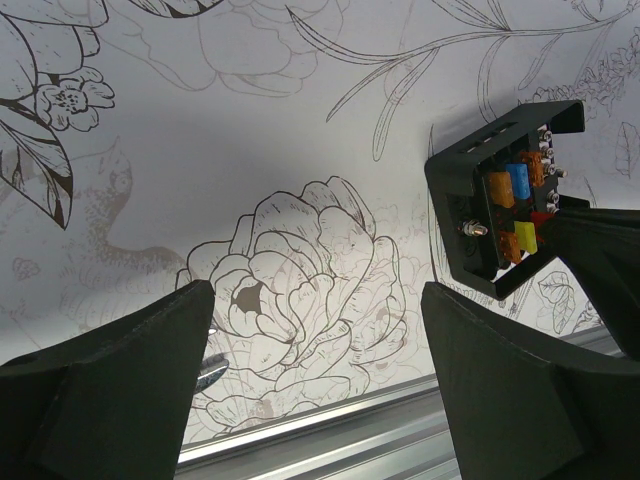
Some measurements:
| the surface at <569, 50> vs the surface at <367, 84> nearer | The surface at <367, 84>. |
| camera depth of the surface at <444, 270> | 240 mm. |
| est. distance the surface at <312, 316> to the surface at <330, 228> | 47 mm. |
| the surface at <10, 292> z-depth | 140 mm. |
| the surface at <112, 304> depth value | 157 mm. |
| range to the surface at <312, 316> | 203 mm. |
| the surface at <330, 228> camera distance | 195 mm. |
